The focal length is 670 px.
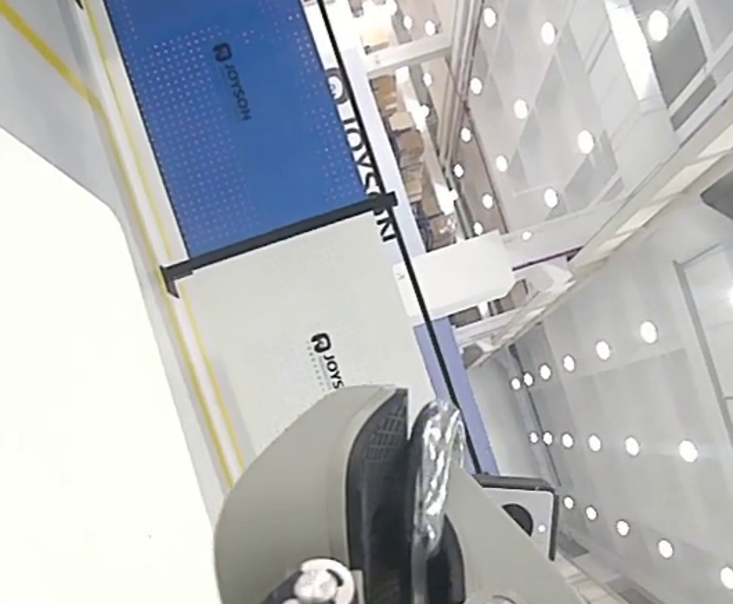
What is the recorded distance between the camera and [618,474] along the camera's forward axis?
708.6cm

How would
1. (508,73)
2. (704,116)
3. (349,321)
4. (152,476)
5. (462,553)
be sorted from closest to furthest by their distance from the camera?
(462,553) → (152,476) → (349,321) → (704,116) → (508,73)

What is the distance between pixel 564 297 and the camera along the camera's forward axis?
24.747 feet

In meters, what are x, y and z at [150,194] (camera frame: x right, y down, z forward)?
(-1.046, -0.508, 3.463)

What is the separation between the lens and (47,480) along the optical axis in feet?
1.305

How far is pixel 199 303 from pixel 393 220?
1.027 metres

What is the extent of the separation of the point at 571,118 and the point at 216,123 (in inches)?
155.04

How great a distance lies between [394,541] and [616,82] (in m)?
6.215

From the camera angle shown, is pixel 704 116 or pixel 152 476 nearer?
pixel 152 476

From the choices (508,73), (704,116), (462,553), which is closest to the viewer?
(462,553)

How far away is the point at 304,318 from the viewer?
3271 mm

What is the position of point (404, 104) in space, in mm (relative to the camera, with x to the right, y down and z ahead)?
(379, -1863, 6856)

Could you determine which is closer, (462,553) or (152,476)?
(462,553)

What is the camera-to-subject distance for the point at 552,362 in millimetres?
7406

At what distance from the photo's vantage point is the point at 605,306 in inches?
277.13

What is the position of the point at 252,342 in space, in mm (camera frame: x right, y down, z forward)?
(-553, 197, 3299)

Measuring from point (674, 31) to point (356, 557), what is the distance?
19.989 feet

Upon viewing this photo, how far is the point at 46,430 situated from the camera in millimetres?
416

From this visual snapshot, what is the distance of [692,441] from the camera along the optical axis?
6174 mm

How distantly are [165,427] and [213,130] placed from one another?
303.3 cm

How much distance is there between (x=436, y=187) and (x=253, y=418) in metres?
4.246

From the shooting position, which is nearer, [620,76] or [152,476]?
[152,476]

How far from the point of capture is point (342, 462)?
110 mm
